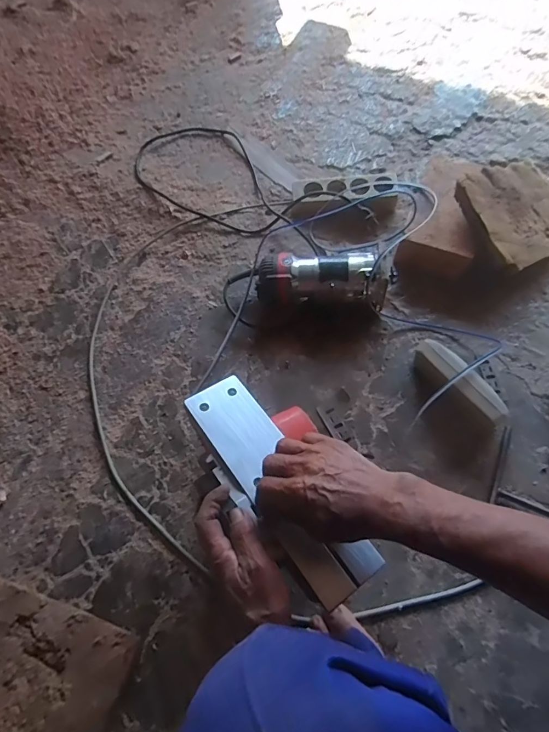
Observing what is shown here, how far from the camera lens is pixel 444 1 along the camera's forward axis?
1124mm

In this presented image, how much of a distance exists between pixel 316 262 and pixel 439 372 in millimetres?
254

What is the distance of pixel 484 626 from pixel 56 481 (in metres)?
0.605

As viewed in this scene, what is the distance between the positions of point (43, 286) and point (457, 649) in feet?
2.813

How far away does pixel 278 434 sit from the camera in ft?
1.619

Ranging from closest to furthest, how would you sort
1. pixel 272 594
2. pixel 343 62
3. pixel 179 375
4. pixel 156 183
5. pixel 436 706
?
pixel 436 706 → pixel 272 594 → pixel 179 375 → pixel 156 183 → pixel 343 62

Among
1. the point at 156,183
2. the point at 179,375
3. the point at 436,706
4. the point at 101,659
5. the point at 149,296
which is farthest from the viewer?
the point at 156,183

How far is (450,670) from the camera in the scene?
1.660 feet

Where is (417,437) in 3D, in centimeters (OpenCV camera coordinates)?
(21.1, 10.6, 62.3)

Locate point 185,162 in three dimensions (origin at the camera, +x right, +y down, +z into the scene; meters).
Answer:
(-0.191, -0.437, 0.906)

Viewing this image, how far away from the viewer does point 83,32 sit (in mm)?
1044

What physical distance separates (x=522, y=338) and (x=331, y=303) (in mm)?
314

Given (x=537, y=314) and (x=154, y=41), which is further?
(x=154, y=41)

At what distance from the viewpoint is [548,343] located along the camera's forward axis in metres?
0.677

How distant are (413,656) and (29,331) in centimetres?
76.4

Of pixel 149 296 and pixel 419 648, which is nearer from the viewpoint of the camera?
pixel 419 648

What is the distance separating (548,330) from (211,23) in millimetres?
1139

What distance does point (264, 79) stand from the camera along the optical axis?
40.50 inches

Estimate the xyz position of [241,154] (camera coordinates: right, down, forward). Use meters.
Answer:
(-0.070, -0.451, 0.901)

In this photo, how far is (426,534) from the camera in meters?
0.342

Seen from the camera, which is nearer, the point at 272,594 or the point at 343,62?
the point at 272,594

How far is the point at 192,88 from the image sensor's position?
1017 mm

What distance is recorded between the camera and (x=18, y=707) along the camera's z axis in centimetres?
49.2
